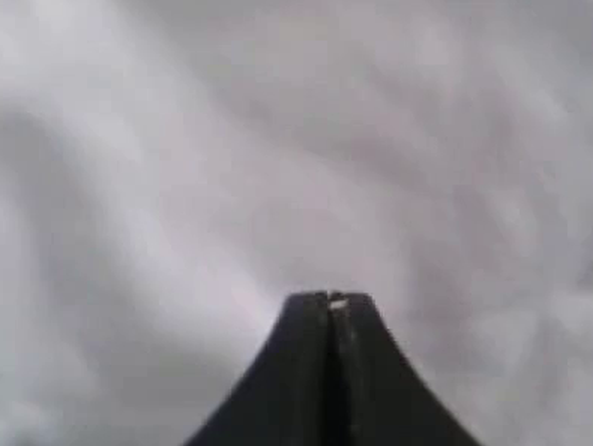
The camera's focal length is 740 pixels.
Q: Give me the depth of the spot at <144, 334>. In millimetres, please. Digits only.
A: 160
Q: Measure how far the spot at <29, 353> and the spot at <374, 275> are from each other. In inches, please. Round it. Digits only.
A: 3
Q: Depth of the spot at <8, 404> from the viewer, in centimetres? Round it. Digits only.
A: 17
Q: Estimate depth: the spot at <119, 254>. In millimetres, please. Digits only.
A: 151
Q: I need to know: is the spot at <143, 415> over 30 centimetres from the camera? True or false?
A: false
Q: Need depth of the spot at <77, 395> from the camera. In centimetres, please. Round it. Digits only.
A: 17
